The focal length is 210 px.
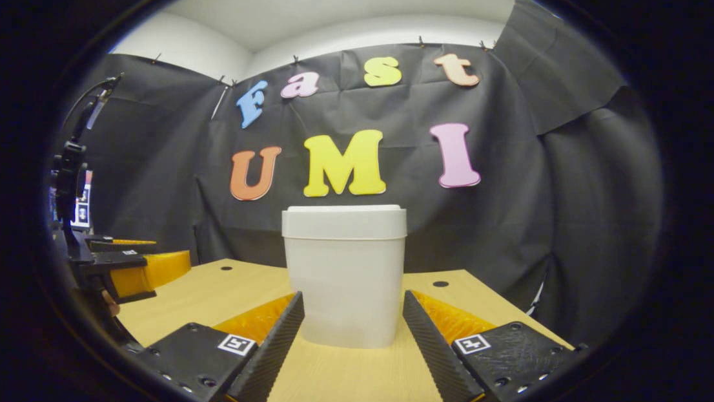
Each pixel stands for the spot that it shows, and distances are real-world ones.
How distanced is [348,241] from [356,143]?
0.662 meters

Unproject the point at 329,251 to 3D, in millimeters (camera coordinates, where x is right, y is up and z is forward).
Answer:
(-40, -83, 294)

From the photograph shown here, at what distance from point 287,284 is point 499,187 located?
90.3 centimetres

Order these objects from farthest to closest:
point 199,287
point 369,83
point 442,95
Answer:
point 369,83
point 442,95
point 199,287

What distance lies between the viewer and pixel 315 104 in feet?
3.040

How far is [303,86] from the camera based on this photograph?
955 mm

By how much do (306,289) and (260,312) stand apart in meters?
0.218

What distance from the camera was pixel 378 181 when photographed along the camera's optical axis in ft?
2.678

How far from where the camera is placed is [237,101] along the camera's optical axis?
1033 millimetres

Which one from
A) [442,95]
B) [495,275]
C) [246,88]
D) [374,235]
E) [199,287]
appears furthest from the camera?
[246,88]

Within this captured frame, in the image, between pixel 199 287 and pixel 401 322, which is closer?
pixel 401 322

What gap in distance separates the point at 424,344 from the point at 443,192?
72.5cm

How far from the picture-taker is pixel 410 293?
141 millimetres

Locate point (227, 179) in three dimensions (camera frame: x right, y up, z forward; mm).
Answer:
(-704, 138, 958)

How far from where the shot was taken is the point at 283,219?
0.317m

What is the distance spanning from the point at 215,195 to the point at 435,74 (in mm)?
1364

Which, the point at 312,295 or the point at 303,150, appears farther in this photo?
the point at 303,150

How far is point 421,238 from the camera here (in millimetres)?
756

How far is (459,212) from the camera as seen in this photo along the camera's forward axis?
0.720 metres

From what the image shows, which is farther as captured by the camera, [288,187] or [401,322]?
[288,187]

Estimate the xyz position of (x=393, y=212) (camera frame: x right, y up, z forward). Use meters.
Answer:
(0.051, -0.018, 0.287)

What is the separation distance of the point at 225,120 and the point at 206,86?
0.315 metres

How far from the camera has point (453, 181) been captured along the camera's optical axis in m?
0.722
